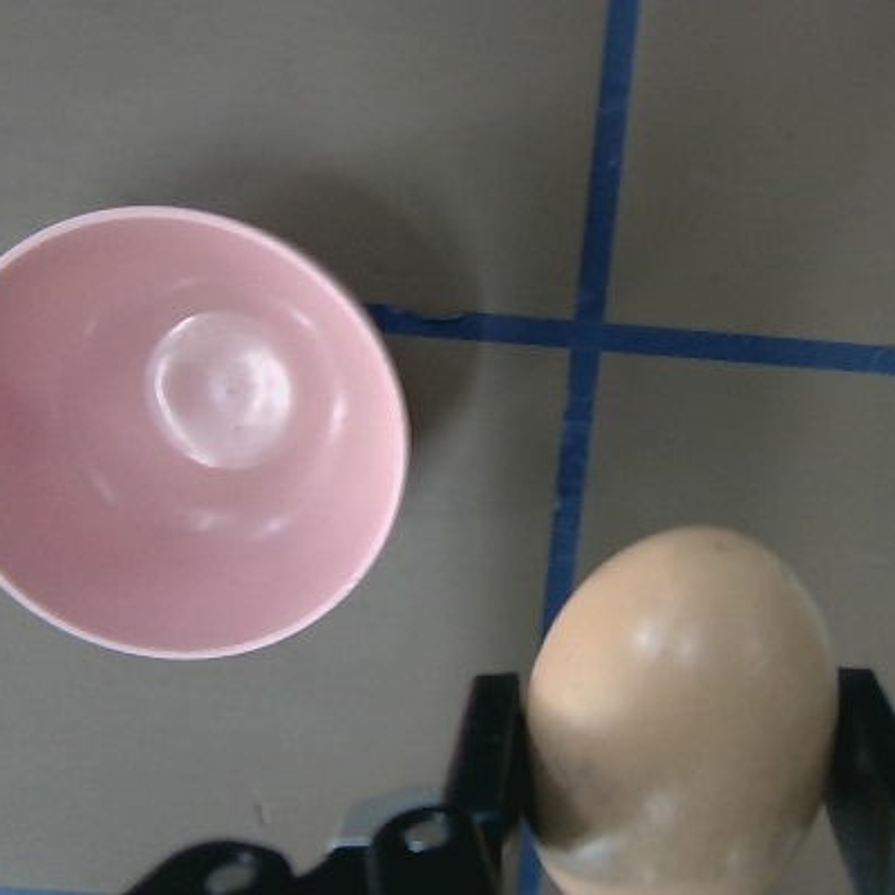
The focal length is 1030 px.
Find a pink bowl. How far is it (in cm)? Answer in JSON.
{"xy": [168, 426], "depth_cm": 33.8}
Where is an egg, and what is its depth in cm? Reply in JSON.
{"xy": [681, 703], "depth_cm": 13.2}
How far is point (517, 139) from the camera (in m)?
0.33
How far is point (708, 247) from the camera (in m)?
0.34
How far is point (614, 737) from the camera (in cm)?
13.3
